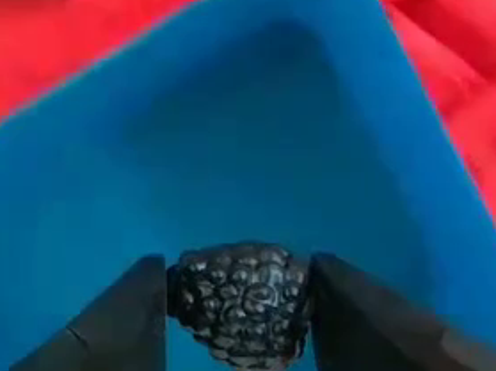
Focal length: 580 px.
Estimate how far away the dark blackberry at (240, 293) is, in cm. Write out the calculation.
True size ~ 2.2 cm
Endpoints: (240, 244), (240, 370)
Apparent size = 370 - 244 = 126 px
Distance from the camera = focal length * true size / apparent size = 580 * 2.2 / 126 = 10.1 cm
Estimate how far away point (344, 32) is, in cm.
16.3
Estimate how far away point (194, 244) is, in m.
0.206
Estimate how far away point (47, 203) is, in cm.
21.4
